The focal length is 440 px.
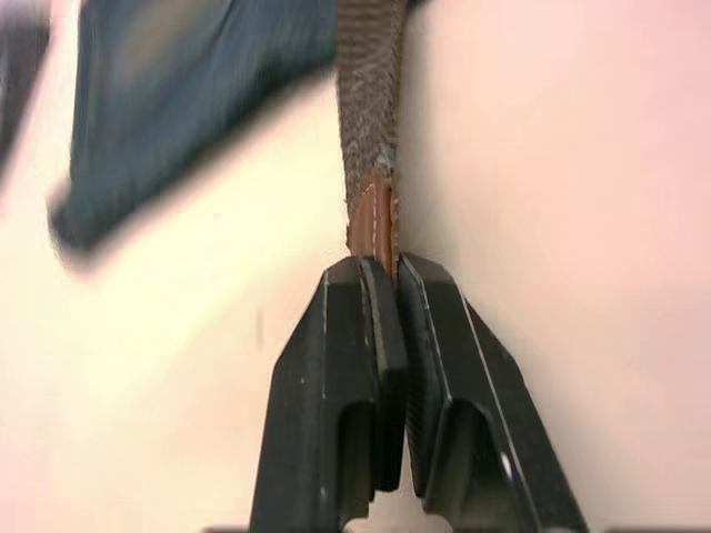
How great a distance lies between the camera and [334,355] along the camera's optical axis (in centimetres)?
6.1

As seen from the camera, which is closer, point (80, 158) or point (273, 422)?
point (273, 422)

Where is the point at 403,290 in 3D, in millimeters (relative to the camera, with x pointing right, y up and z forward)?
(8, -4, 77)

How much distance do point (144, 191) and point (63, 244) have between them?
7.6 centimetres

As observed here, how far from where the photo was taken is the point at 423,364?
0.065m

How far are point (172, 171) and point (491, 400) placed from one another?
0.552 feet

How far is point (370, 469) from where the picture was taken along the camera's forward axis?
0.061 metres

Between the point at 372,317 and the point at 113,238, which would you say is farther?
the point at 113,238

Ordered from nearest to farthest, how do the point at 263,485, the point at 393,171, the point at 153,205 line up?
1. the point at 263,485
2. the point at 393,171
3. the point at 153,205

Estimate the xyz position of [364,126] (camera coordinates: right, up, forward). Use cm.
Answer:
(0.2, 3.1, 9.8)

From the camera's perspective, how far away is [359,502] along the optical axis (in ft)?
0.210

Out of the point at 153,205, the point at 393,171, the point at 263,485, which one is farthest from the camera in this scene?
the point at 153,205

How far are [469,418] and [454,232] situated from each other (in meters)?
0.054

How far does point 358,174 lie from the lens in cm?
9.6

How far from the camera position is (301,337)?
2.65 inches

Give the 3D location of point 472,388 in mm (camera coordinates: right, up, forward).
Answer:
(16, -17, 59)

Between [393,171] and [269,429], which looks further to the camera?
[393,171]

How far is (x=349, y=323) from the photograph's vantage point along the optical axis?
0.065 meters

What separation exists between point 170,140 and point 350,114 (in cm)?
11.4

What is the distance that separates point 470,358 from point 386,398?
0.045ft

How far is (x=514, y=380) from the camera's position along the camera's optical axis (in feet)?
0.203

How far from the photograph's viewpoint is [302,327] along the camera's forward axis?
0.226 feet
